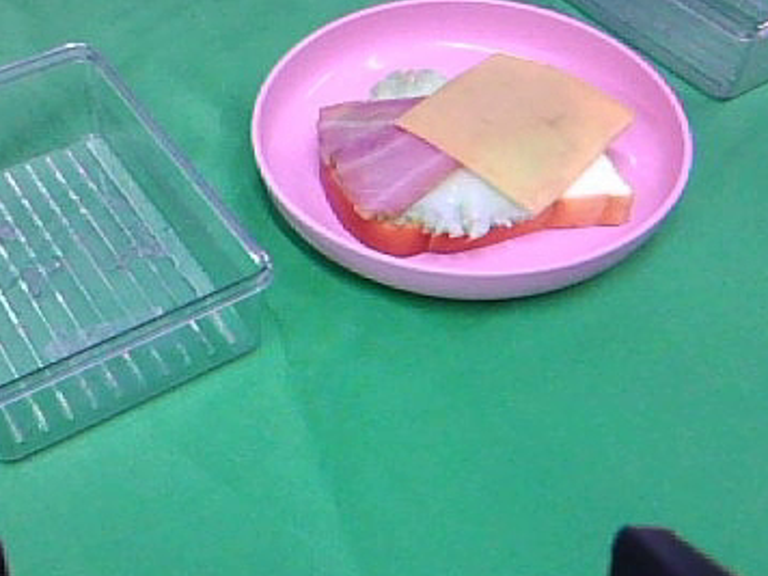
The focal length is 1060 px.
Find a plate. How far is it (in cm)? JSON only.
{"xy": [445, 35], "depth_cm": 58.6}
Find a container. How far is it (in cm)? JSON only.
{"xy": [76, 272], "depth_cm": 49.8}
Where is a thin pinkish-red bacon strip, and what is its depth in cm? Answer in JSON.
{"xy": [382, 165], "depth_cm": 50.1}
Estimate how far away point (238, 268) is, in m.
0.454
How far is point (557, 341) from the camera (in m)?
0.467
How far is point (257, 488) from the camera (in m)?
0.419
